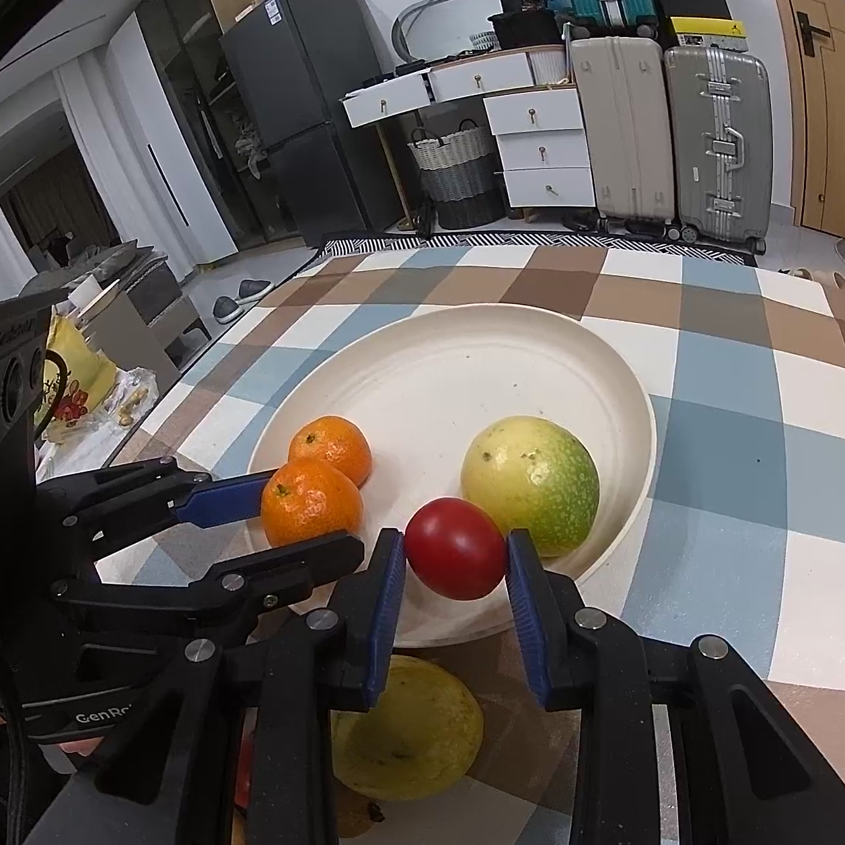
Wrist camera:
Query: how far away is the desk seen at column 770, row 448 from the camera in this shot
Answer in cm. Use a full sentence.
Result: From where the picture was taken, the desk seen at column 770, row 448 is about 15.7 cm away.
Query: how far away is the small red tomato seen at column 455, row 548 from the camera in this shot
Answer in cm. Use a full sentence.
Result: From where the picture was taken, the small red tomato seen at column 455, row 548 is about 10.9 cm away.
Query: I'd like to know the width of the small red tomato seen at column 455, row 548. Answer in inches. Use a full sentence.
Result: The real-world width of the small red tomato seen at column 455, row 548 is close to 1.2 in.
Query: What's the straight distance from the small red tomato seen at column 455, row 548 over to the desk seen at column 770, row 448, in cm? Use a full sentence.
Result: The vector from the small red tomato seen at column 455, row 548 to the desk seen at column 770, row 448 has a length of 16.2 cm.
